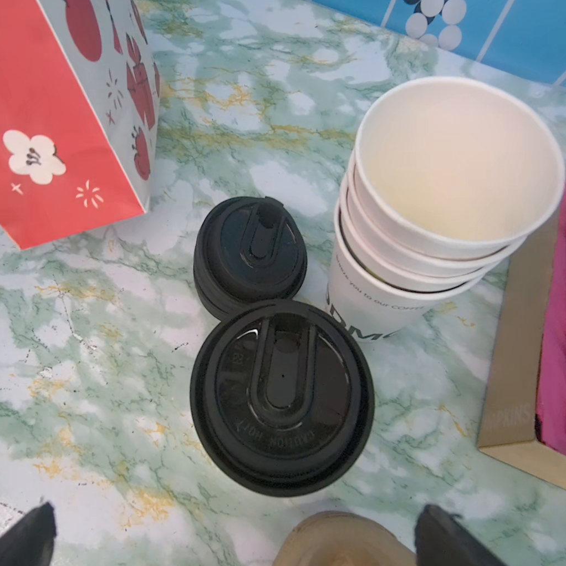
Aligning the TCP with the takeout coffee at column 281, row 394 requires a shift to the right.
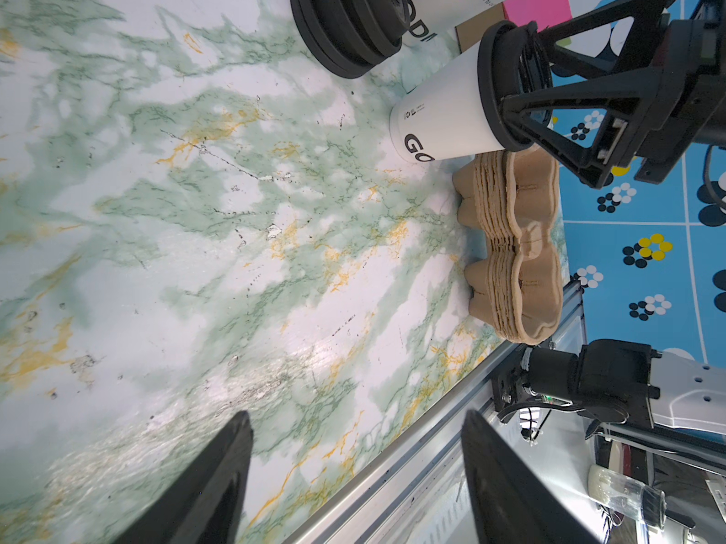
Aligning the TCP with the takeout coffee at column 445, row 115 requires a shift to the right.
